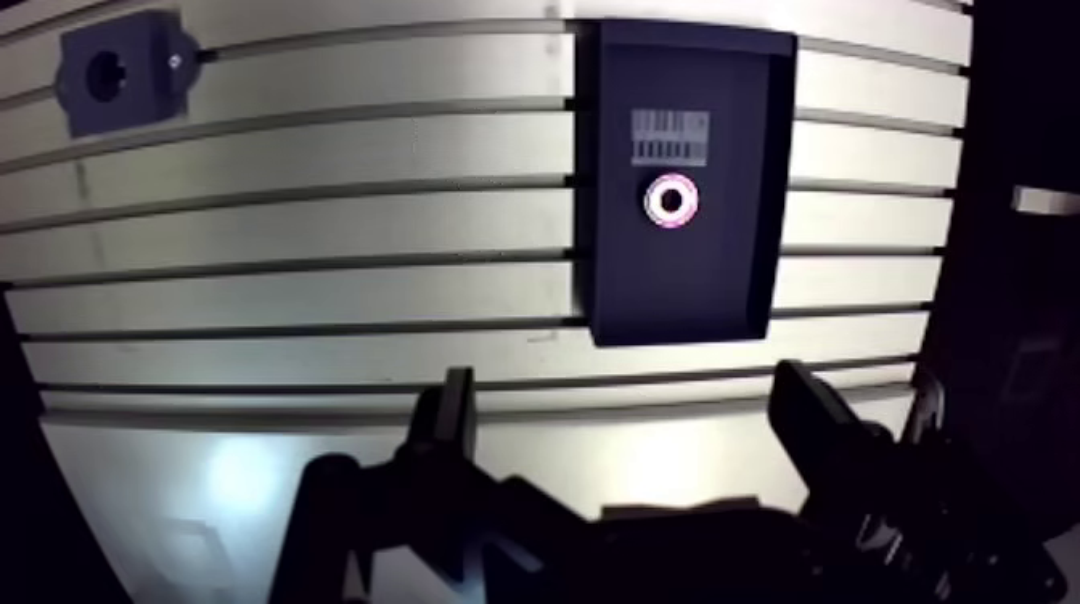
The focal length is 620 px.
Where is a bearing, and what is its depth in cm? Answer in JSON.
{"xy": [674, 201], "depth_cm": 38.7}
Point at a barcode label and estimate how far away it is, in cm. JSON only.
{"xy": [670, 134], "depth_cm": 37.1}
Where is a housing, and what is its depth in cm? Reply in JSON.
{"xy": [119, 73], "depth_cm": 33.2}
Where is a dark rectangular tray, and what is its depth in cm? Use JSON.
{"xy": [619, 289], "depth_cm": 41.4}
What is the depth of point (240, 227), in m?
0.390
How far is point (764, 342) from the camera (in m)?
0.446
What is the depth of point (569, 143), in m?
0.378
